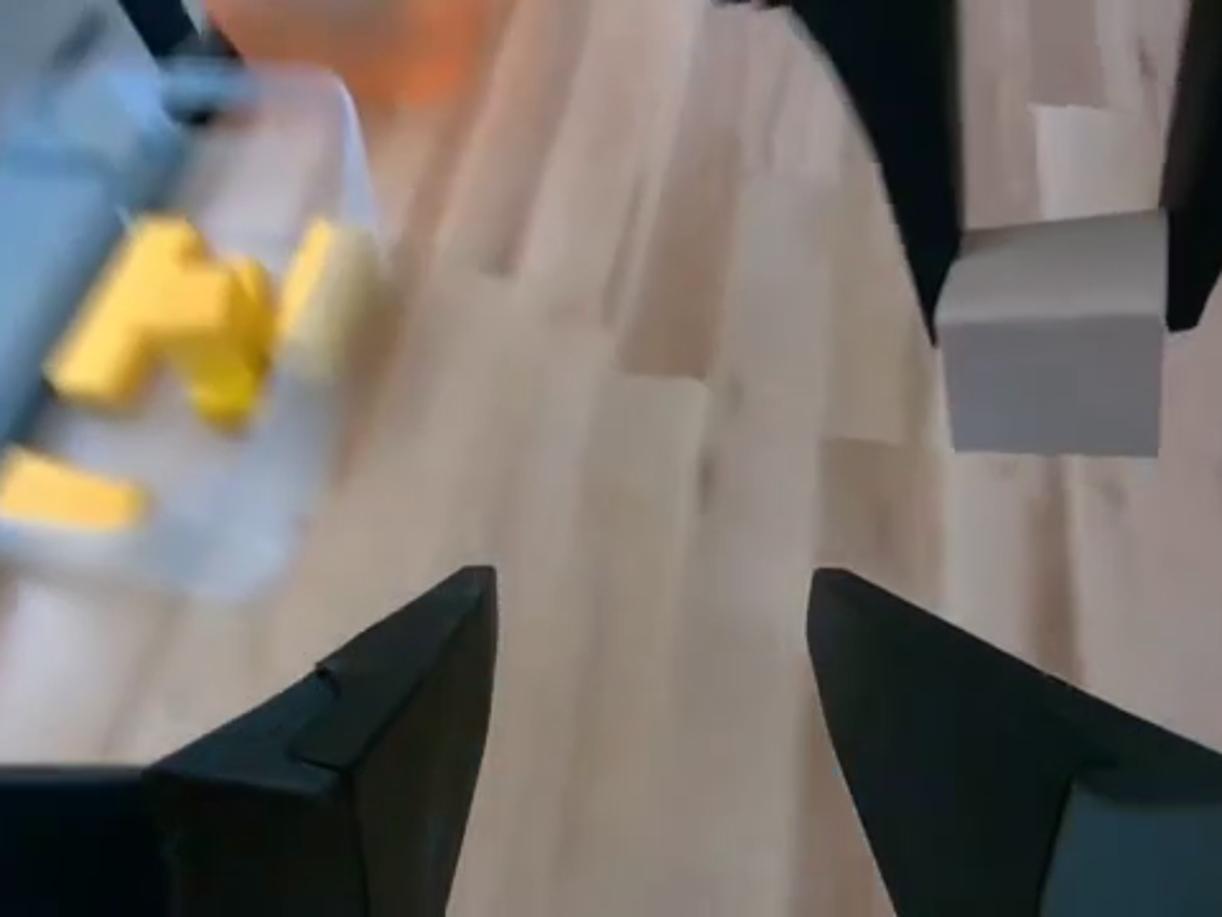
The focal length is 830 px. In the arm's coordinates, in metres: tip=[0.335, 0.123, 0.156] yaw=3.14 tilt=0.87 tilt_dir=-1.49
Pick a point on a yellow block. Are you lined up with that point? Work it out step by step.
Yellow block: pixel (42, 492)
Where the gripper would land if lowered vertically: (679, 798)
Gap right in the image ≈ -0.234 m
Gap up in the image ≈ 0.107 m
Image right, in the arm's axes = (cos(yaw), sin(yaw)) = (cos(3.14), sin(3.14)) = (-1.000, 0.002)
Image up, in the arm's axes = (-sin(yaw), cos(yaw)) = (-0.002, -1.000)
Move = gap right * image right + gap up * image up = -0.234 * (-1.000, 0.002) + 0.107 * (-0.002, -1.000) = (0.234, -0.107) m
New position = tip + move = (0.335, 0.123) + (0.234, -0.107) = (0.569, 0.016) m
Distance to move = sqrt(0.234^2 + (-0.107)^2) = 0.257 m
Lined up (within 0.02 m)? 0.257 >= 0.02, so no
